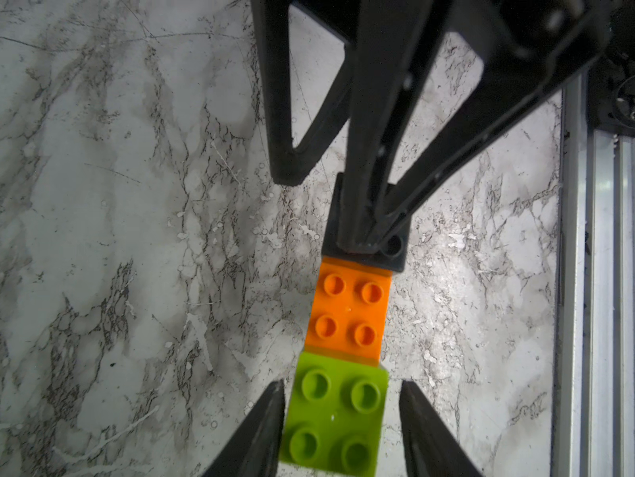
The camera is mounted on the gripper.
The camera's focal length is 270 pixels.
Estimate depth: the metal rail at pixel 608,289. Reply in plain English. Answer: Close to 22.9 cm.
From this vantage point, how far off is point 609,427? Reply in plain English. Answer: The camera is 20.6 cm from point 609,427.
Distance of point 466,361 from the lens? Reply in plain English. Answer: Somewhere near 21.7 cm.
Point 613,255 and the lime brick at pixel 334,416: which one is nearer to the camera? Reply in plain English. Answer: The lime brick at pixel 334,416, by the look of it.
Which is nearer to the camera, would you say: point 41,101 or point 318,398? Reply in plain English. Answer: The closer one is point 318,398.
So how far away from us is point 197,272 in this picture? Reply in plain English. Answer: Roughly 22.9 cm.
Range to point 487,163? Reply in plain English. Answer: 25.3 cm from the camera.
